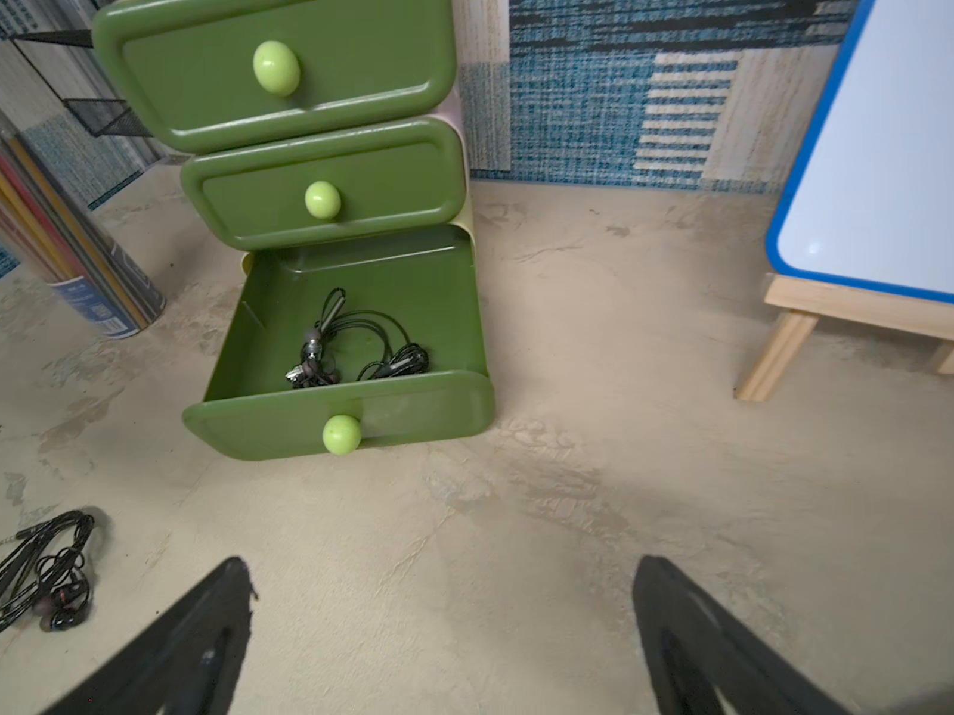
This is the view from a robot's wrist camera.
Pointing the TCP at the round green knob at <273, 61> means moving it in the image up.
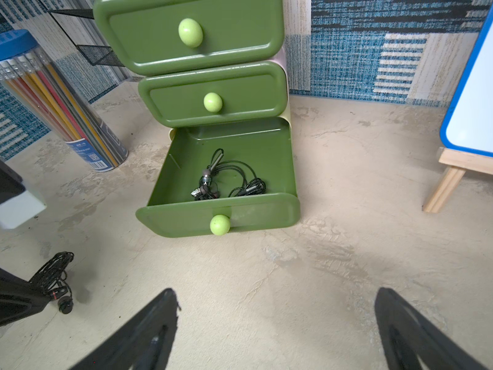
Pointing the TCP at the round green knob at <189, 28> means moving it in the image up.
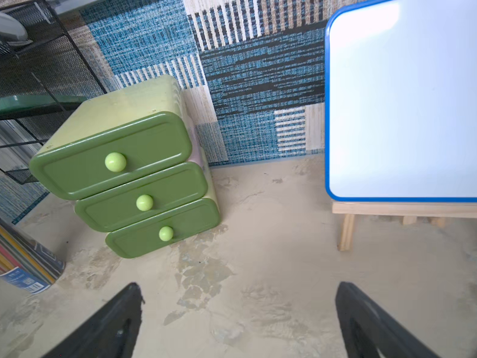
Pointing the TCP at the whiteboard at <429, 64> means moving it in the image up.
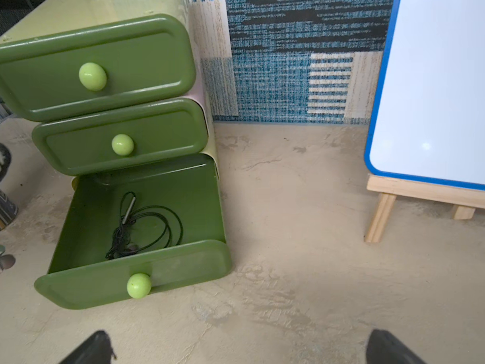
Pointing the TCP at the round green knob at <92, 75> means moving it in the image up.
